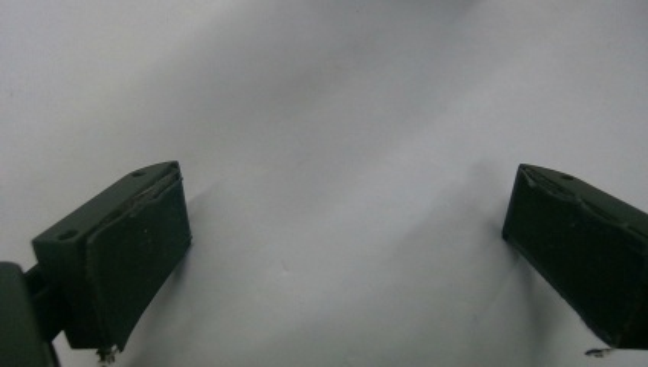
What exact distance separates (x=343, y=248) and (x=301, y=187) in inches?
0.89

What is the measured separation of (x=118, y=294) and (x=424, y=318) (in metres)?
0.072

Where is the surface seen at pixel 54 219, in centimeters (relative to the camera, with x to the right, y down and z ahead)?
(-8.0, 1.1, 9.7)

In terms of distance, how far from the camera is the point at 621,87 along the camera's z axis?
0.122 m

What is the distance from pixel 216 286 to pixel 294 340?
26 mm

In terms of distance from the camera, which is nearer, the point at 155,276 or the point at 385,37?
the point at 155,276

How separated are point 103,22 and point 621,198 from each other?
0.635ft

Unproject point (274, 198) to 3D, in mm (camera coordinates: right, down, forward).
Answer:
(-15, 4, 101)

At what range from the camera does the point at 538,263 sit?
0.076m

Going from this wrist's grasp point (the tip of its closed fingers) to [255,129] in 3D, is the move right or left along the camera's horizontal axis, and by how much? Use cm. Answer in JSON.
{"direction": "left", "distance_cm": 3.3}

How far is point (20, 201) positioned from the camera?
9.9 cm

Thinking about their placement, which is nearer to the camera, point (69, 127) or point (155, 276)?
point (155, 276)

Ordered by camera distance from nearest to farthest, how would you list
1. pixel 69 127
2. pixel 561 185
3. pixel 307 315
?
pixel 561 185 → pixel 307 315 → pixel 69 127

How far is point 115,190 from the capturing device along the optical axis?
6.9cm

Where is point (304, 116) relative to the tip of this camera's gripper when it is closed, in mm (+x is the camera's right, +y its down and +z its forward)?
(-16, -25, 2)

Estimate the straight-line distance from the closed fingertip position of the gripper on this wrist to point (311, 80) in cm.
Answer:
4.3

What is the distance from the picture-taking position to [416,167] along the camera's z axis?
0.107 metres

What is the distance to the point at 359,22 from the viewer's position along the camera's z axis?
13.2 cm

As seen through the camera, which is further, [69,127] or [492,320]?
[69,127]

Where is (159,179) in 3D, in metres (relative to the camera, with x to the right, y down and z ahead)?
(-0.038, -0.001, 0.075)

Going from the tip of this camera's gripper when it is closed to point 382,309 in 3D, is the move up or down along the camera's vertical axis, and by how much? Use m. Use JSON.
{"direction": "down", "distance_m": 0.032}

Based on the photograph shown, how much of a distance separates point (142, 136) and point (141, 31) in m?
0.048

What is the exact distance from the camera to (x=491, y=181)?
4.15 inches

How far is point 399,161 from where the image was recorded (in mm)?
107

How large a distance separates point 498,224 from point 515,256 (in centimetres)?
1.0

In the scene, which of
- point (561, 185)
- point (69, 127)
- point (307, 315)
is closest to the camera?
point (561, 185)

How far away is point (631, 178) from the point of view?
0.351 ft
